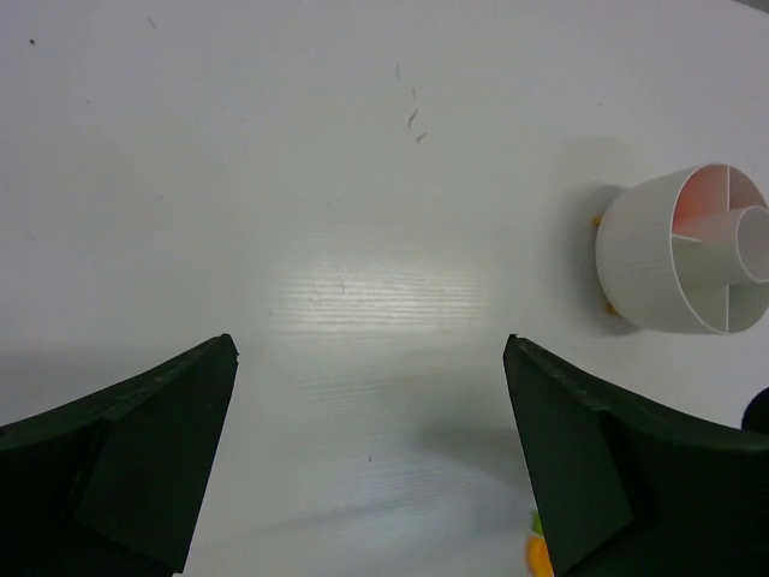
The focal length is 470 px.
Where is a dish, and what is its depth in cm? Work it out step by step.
Location: (637, 257)
Opposite edges: (681, 171), (681, 332)
Size in the image = 332 − 171 = 161 px
Actual size ≈ 13.3 cm
Depth = focal length × actual size / size in the image = 470 × 13.3 / 161 = 38.8 cm
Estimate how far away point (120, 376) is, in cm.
29.6
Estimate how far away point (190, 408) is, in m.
0.12
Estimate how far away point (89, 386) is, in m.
0.29
